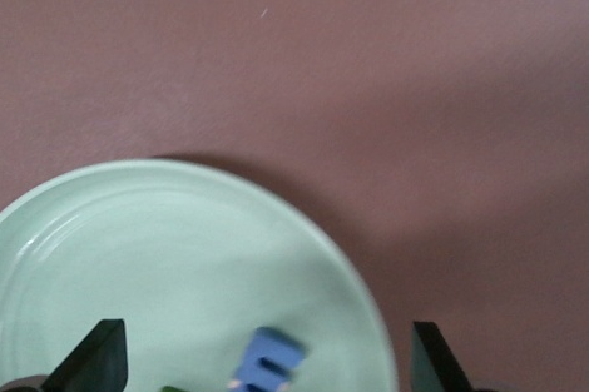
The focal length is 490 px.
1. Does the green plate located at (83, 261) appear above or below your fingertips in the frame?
Above
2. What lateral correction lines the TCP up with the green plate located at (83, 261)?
Left 89 millimeters
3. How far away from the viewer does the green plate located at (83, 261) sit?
About 223 millimeters
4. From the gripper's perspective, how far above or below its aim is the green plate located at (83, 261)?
Up 13 millimeters
